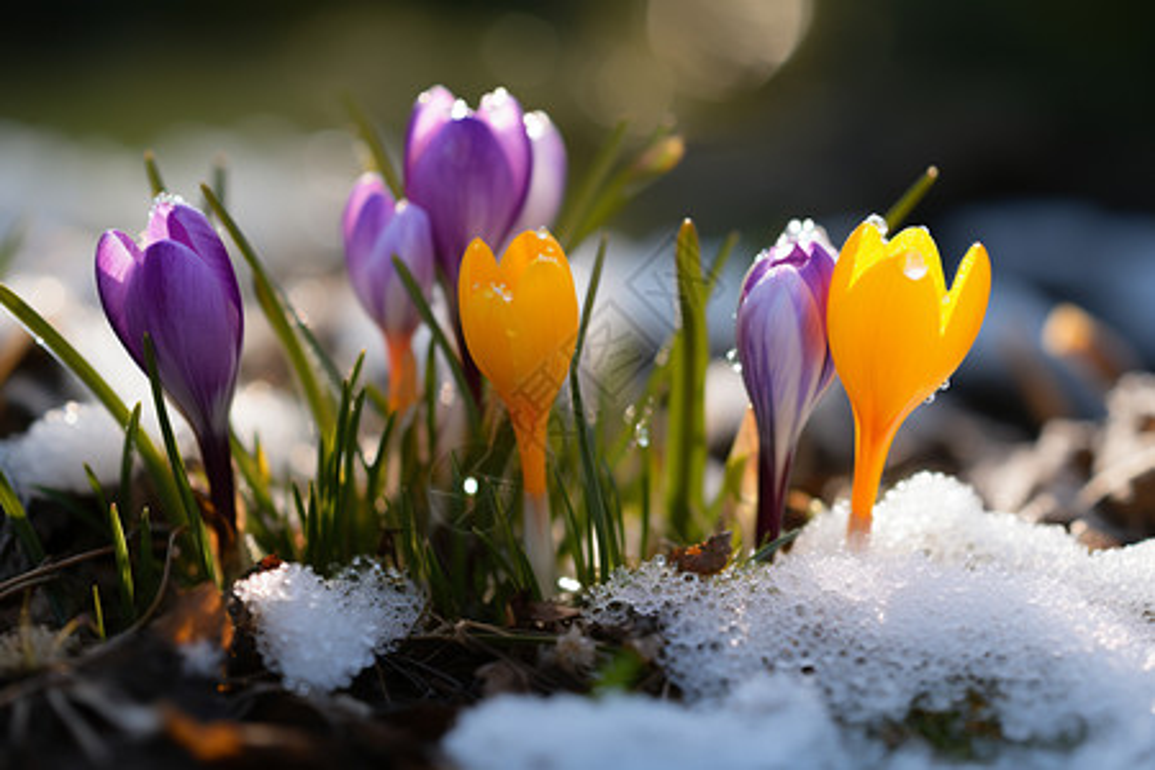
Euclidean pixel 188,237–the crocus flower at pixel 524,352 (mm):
80
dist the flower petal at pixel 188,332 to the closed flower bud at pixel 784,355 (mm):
134
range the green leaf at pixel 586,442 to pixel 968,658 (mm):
101
